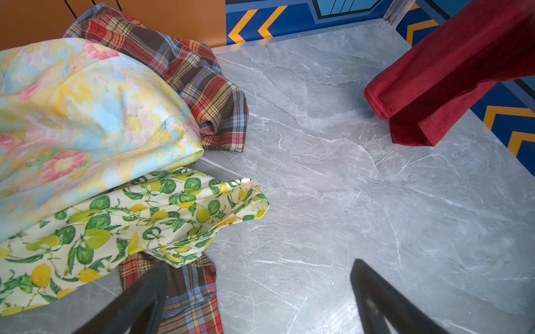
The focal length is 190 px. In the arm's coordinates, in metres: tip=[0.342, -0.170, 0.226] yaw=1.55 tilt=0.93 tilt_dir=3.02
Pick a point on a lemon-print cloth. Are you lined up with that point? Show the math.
Lemon-print cloth: pixel (145, 213)
Spot straight below the gripper: (240, 264)
Offset right in the image ~ -0.124 m
Offset up in the image ~ 0.055 m
Image right, in the arm's axes = (cos(yaw), sin(yaw)) = (cos(1.55), sin(1.55)) = (0.021, 1.000)
Image up, in the arm's axes = (-sin(yaw), cos(yaw)) = (-1.000, 0.021)
Move = offset right * image right + offset up * image up = -0.124 * (0.021, 1.000) + 0.055 * (-1.000, 0.021) = (-0.058, -0.123) m
Target = tip + move = (0.342, -0.170) + (-0.058, -0.123) = (0.284, -0.293) m
Length of the move = sqrt((-0.058)**2 + (-0.123)**2) = 0.136 m
Lined up (within 0.02 m)? 0.136 >= 0.02, so no
